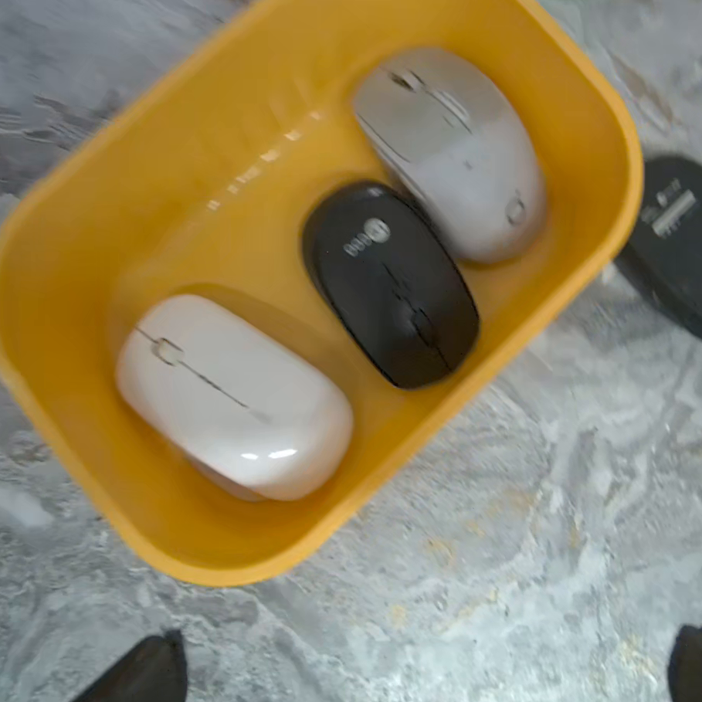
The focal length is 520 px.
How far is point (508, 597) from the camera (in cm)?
24.7
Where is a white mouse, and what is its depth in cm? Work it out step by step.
Position in the image: (232, 397)
Endpoints: (132, 332), (335, 467)
Size in pixels = sqrt((335 - 132)^2 + (467 - 332)^2) = 244 px
Real size: about 10.8 cm
Depth = focal length * real size / size in pixels = 520 * 10.8 / 244 = 23.0 cm
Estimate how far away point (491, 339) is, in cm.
23.9
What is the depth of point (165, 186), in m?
0.237
